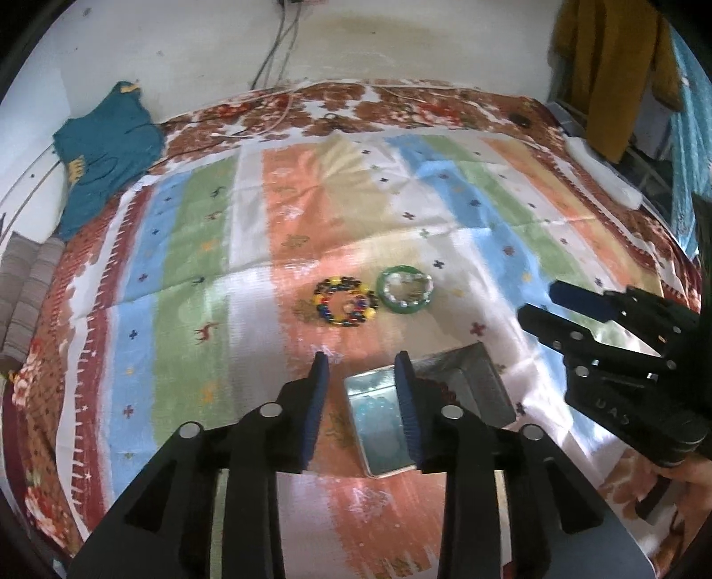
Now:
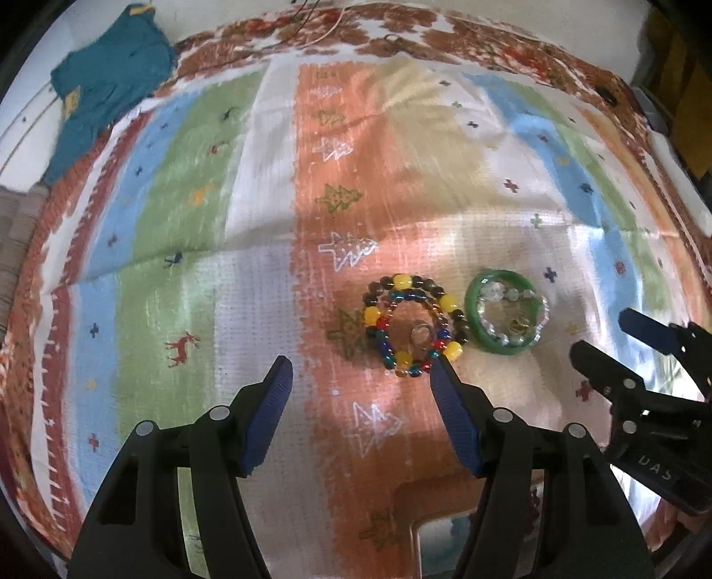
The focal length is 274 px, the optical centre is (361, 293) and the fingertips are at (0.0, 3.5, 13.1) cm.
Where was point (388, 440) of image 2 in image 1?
[335, 366]
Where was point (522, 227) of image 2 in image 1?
[414, 239]
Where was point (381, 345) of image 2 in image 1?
[325, 314]
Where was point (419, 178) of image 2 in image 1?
[343, 223]
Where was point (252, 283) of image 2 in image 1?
[249, 289]
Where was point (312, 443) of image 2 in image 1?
[288, 368]
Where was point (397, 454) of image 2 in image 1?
[342, 374]
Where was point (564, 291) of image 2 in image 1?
[450, 272]
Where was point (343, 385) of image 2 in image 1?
[304, 336]
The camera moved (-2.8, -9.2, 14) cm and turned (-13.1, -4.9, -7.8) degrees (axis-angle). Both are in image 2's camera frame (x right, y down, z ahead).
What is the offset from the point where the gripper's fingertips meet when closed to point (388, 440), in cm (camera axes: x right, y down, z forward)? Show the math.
Match in image 1: (335, 366)
Lens distortion: too large to triangulate
Depth ≈ 16.8 cm
Right of the camera ≈ 1.9 cm
Down from the camera ≈ 10.0 cm
Offset = (right, down, depth) - fingertips = (1.9, 10.0, 16.8) - (0.0, 3.5, 13.1) = (1.9, 6.5, 3.7) cm
Would the fingertips close on that exact spot? no
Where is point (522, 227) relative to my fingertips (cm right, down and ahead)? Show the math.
Match in image 1: (414, 239)
Lens distortion: too large to triangulate
Depth ≈ 22.8 cm
Right of the camera ≈ 15.7 cm
Down from the camera ≈ -6.4 cm
Offset = (right, down, depth) - fingertips = (15.7, -6.4, 22.8) - (0.0, 3.5, 13.1) = (15.7, -9.9, 9.7) cm
Would the fingertips close on that exact spot? no
